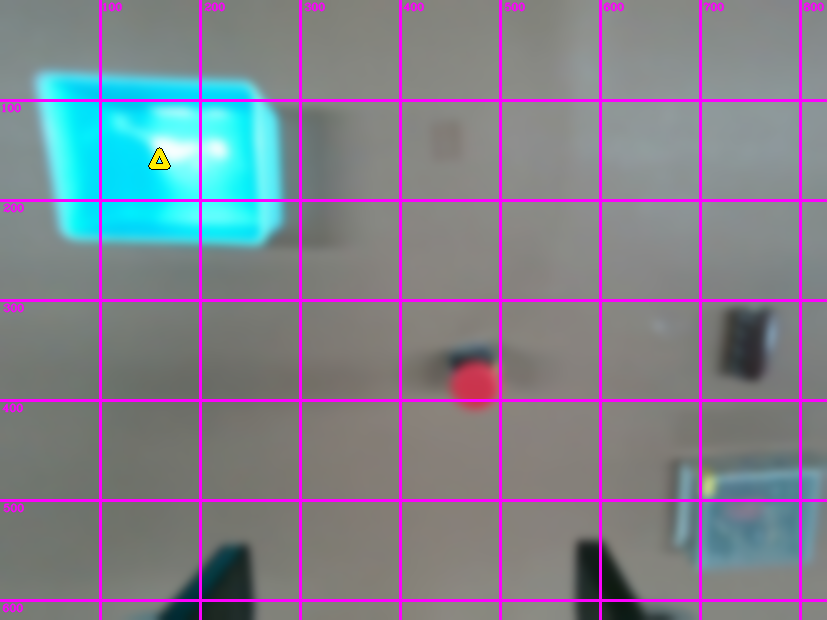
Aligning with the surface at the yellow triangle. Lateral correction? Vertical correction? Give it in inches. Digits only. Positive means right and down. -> [-8.9, -7.5]
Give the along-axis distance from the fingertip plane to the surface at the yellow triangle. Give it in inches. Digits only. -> 11.6
